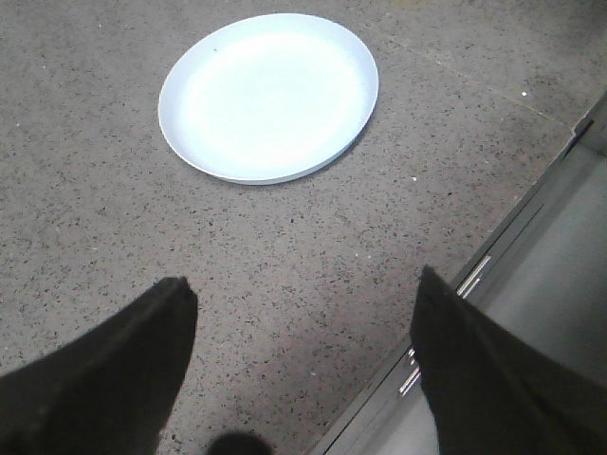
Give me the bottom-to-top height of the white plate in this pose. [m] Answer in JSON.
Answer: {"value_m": 0.018}
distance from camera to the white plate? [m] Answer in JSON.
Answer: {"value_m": 0.402}
